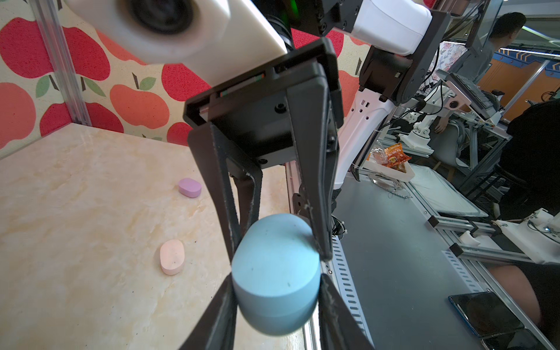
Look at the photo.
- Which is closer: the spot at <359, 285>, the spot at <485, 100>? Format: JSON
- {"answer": "spot at <359, 285>"}
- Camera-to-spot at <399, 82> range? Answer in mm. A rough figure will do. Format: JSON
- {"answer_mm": 329}
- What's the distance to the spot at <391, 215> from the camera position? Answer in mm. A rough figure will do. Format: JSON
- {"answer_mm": 665}
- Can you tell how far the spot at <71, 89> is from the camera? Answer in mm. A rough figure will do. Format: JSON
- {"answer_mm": 615}
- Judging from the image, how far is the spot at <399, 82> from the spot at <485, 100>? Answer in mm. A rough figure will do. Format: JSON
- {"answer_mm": 437}
